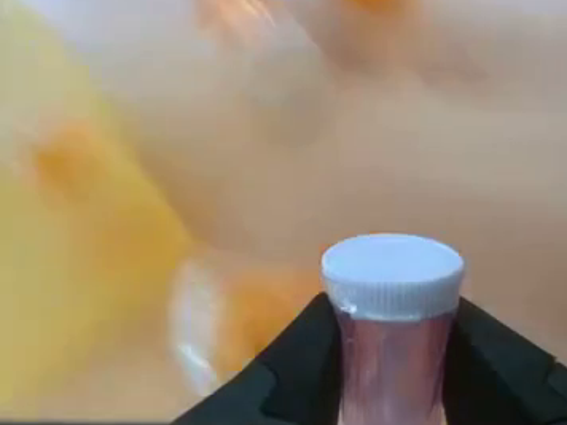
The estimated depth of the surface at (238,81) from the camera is 281 millimetres.
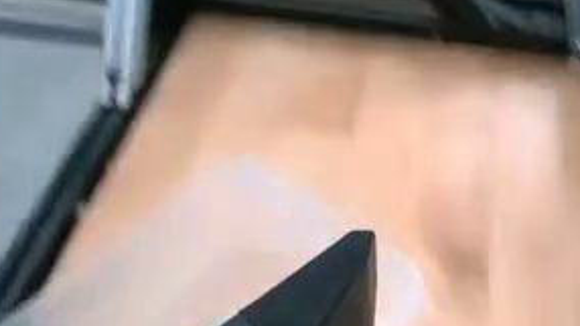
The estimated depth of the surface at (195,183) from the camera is 413 millimetres.
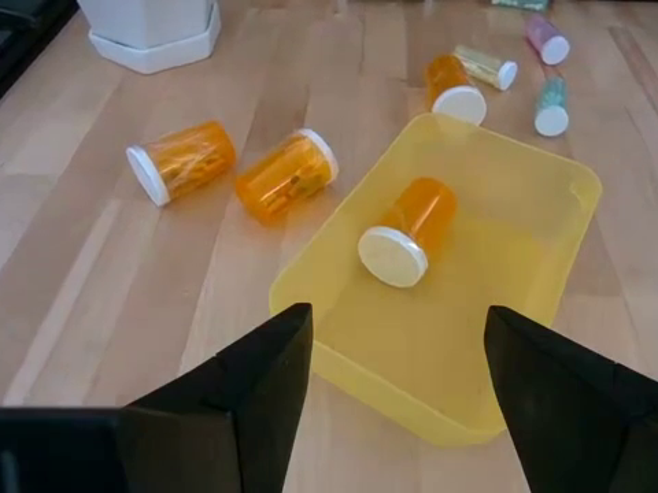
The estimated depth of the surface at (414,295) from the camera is 292 millimetres.
